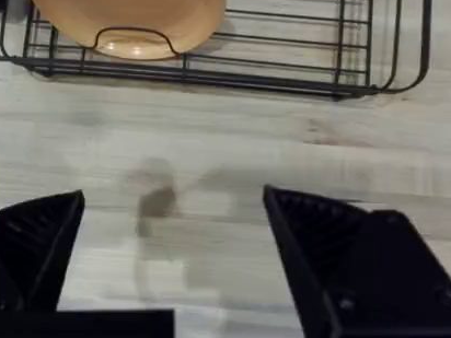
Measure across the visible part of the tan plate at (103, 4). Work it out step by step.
Physical size ~ 17.4 cm
Opposite edges: (42, 14), (222, 14)
Size in pixels = 222 - 42 = 180 px
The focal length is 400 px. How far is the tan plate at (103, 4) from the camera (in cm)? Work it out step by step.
Depth = focal length * physical size / size in pixels = 400 * 17.4 / 180 = 38.7 cm
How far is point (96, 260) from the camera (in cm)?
43.1
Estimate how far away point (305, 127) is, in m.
0.438
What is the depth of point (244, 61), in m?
0.446
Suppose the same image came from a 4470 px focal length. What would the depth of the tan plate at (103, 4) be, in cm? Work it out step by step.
Depth = focal length * physical size / size in pixels = 4470 * 17.4 / 180 = 432.1 cm
